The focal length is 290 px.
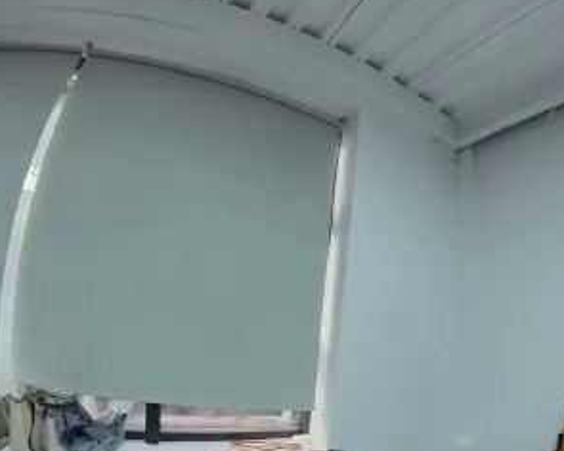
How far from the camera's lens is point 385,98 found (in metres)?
1.939

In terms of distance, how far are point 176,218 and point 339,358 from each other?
116.0 centimetres

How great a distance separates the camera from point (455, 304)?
1.833m

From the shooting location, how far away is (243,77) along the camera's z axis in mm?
1912

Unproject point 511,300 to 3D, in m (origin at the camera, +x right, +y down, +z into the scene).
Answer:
(1.501, 0.415, 1.485)

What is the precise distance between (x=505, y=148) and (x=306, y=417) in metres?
2.465

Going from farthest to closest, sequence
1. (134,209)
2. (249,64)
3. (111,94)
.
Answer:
(249,64), (111,94), (134,209)

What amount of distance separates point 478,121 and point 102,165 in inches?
100.81

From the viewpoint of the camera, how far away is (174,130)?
1687 millimetres

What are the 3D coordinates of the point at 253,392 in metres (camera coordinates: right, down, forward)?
(-0.181, 0.893, 1.385)

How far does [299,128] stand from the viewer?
195.9 centimetres

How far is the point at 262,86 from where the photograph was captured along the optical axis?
194.9 centimetres

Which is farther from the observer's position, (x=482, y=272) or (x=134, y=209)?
(x=482, y=272)

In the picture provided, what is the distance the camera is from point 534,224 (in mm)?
1511

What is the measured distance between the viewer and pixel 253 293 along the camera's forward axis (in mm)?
1554

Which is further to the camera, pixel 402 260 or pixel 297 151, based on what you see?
pixel 297 151

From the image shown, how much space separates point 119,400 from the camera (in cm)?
124.4

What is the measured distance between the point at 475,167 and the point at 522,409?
1.880 metres

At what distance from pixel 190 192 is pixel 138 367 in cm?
95.8

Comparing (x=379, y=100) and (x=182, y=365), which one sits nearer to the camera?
(x=182, y=365)

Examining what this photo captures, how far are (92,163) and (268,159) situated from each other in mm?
985

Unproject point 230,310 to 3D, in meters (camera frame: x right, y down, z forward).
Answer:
(-0.284, 0.443, 1.489)

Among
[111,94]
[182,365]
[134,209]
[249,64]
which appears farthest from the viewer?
[249,64]
